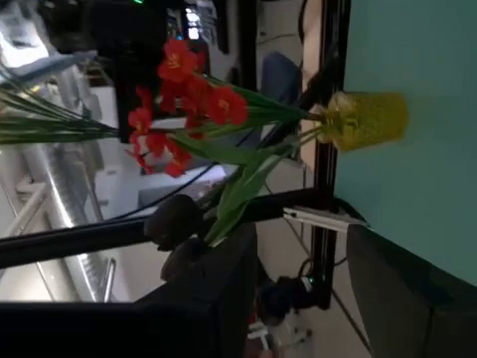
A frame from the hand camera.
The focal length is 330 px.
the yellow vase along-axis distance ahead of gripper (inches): 10.3
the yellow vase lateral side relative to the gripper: right
